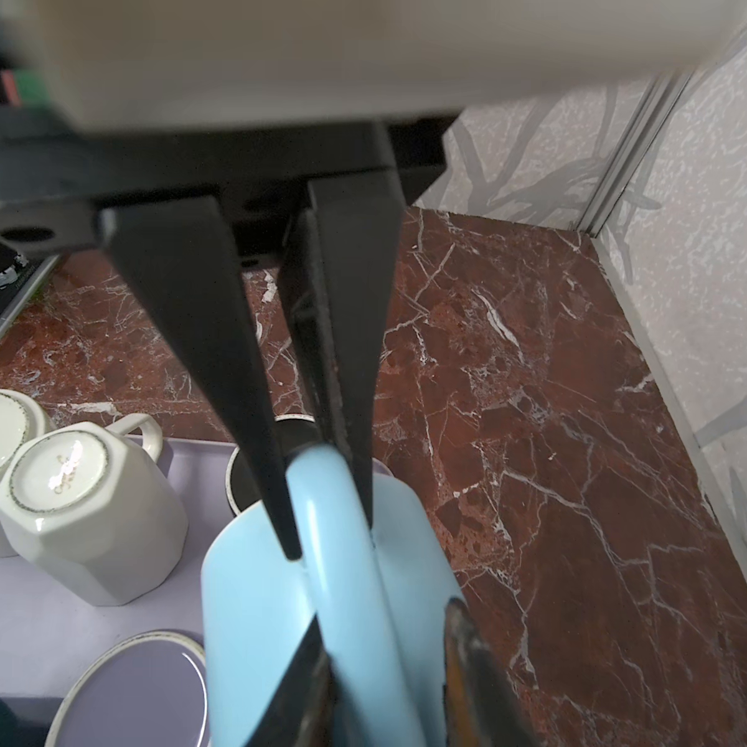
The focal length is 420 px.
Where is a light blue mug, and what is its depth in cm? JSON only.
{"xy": [374, 579], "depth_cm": 7.5}
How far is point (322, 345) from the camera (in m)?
0.09
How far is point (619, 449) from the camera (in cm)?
43.8
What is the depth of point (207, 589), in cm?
11.7
